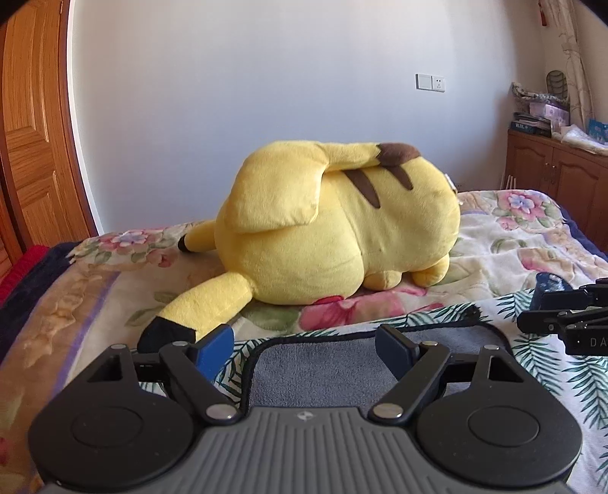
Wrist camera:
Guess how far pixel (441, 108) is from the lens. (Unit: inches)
I'd say 48.5 inches.
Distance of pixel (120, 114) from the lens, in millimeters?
The camera is 1087 millimeters from pixel (120, 114).
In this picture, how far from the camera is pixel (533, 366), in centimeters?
It's roughly 24.1 centimeters from the lens.
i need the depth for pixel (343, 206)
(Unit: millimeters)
I'd say 388 millimeters.
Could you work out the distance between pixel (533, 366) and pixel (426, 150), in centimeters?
Roughly 138.5 centimeters in a straight line.
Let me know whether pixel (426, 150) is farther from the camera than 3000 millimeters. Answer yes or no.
no
